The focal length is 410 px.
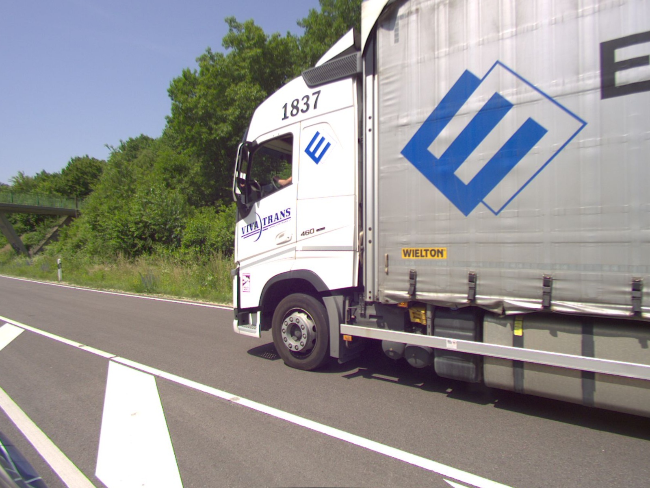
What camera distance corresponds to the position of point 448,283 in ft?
12.2

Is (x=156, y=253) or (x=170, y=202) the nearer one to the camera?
(x=170, y=202)

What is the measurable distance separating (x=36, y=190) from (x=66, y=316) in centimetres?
4702

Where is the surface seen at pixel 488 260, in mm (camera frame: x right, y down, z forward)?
(1449, 139, 3588)

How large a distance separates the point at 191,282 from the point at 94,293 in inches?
133

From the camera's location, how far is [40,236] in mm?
43642

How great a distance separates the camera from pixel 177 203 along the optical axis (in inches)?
865

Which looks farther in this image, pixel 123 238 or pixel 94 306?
pixel 123 238

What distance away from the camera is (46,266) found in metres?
26.8

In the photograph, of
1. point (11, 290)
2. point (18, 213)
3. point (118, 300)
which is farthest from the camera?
point (18, 213)

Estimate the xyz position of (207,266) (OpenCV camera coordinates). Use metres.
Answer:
(-4.79, 0.89, 16.57)

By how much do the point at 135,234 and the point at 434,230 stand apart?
22.3 meters

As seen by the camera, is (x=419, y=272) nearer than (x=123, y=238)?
Yes

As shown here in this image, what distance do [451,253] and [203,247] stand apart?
17.7m

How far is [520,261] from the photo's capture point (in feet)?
11.2

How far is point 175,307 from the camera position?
1040 cm

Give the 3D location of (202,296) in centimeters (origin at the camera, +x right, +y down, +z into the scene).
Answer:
(-381, 160, 1268)

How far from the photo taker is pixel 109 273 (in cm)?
2018

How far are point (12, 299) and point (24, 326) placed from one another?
581cm

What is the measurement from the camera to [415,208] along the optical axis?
395 cm

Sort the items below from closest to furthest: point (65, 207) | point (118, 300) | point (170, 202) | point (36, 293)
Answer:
point (118, 300) < point (36, 293) < point (170, 202) < point (65, 207)

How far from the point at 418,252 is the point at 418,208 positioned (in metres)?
0.42

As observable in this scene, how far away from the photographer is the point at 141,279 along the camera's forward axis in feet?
48.7
